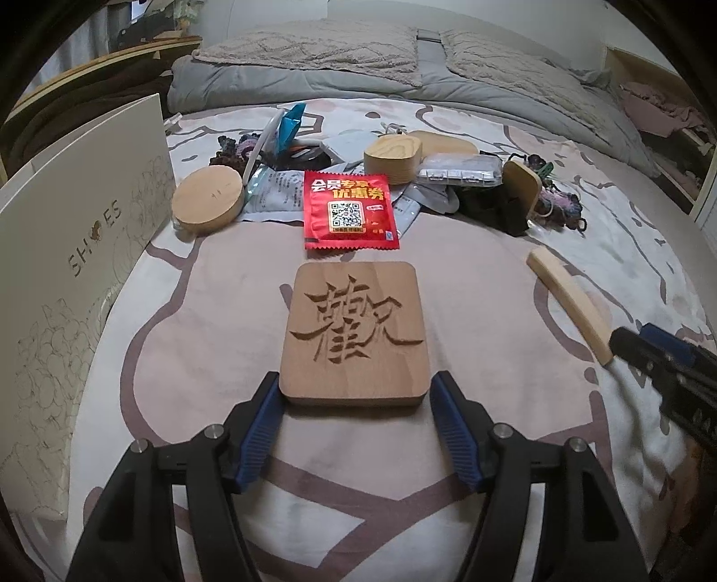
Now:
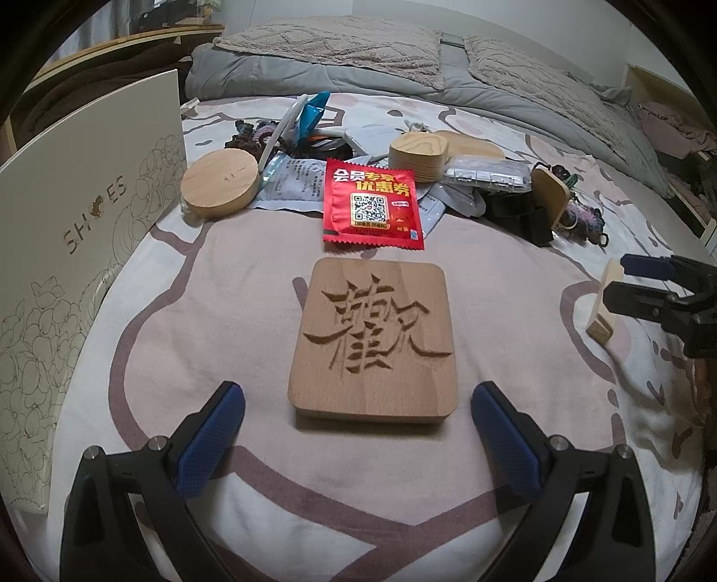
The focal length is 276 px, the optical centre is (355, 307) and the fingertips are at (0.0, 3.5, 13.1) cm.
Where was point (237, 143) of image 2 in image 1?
[221, 159]
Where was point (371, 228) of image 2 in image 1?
[349, 233]
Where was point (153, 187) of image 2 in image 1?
[146, 208]
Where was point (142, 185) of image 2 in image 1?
[136, 207]
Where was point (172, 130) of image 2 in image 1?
[159, 151]
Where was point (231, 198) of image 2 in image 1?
[219, 213]
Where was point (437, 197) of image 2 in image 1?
[412, 197]
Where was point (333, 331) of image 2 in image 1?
[316, 328]
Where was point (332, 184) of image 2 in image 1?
[310, 195]
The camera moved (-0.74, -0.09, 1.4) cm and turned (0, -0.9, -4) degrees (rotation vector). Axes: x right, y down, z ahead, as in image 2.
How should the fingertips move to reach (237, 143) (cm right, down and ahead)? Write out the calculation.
Same point in image 1: (221, 159)
Lens distortion: too large to triangulate
Depth ≈ 20.0 cm
Right of the camera ≈ -10.7 cm
Down from the camera ≈ -14.9 cm
From the fingertips = (right, down, depth) - fingertips = (-10.7, -14.9, 20.0) - (0.0, 3.5, 13.1) = (-10.7, -18.4, 6.9) cm
Would closing now pinch that exact spot? no
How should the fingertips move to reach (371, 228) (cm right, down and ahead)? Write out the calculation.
Same point in image 1: (349, 233)
Lens distortion: too large to triangulate
Depth ≈ 15.8 cm
Right of the camera = (x - centre x) * depth / focal length = (371 - 355) * 15.8 / 276 = 0.9 cm
Down from the camera = (y - centre y) * depth / focal length = (228 - 307) * 15.8 / 276 = -4.5 cm
From the fingertips = (right, down, depth) - fingertips = (0.9, -4.5, 15.8) - (0.0, 3.5, 13.1) = (0.9, -8.0, 2.7) cm
Would closing now pinch that exact spot? no
